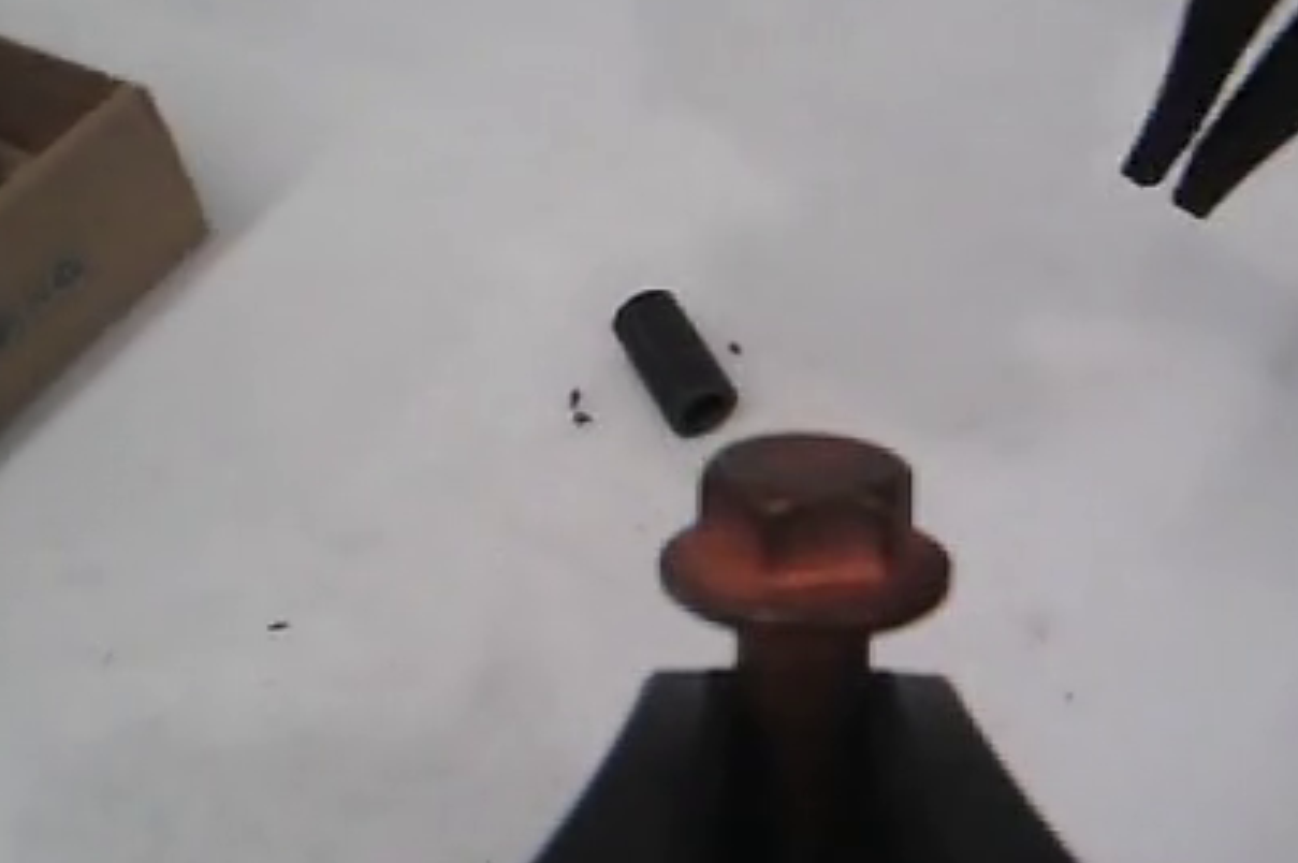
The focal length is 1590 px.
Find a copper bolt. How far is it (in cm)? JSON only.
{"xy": [803, 545], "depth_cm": 10.1}
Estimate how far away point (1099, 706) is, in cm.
32.6
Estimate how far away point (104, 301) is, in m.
0.38
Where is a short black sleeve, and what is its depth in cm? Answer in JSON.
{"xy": [671, 365], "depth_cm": 35.8}
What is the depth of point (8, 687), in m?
0.33
